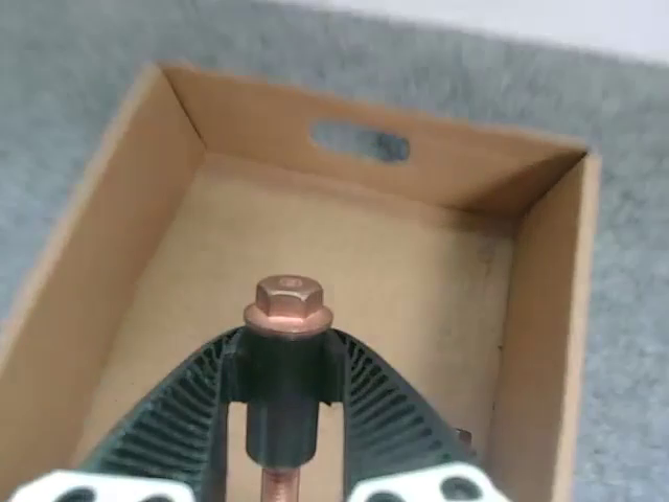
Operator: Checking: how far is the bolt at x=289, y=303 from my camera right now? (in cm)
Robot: Around 10.9 cm.
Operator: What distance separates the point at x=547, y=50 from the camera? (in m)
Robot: Around 0.296 m.
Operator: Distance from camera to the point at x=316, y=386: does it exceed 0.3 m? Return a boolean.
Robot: False
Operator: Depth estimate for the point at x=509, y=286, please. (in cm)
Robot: Around 23.8 cm.
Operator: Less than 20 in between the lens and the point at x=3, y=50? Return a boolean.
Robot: True
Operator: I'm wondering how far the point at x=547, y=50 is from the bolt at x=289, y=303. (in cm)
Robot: Around 27.1 cm.
